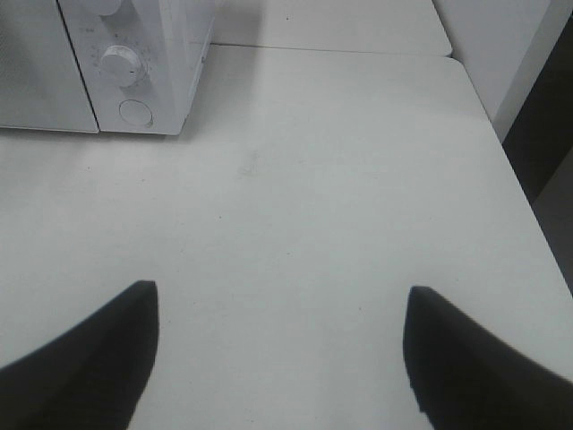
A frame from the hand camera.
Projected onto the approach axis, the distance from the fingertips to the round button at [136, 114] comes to 40.7 cm.
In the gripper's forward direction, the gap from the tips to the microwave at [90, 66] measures 38.4 cm.
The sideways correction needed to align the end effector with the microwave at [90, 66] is 19.3 cm to the left.
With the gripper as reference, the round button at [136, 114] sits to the left.
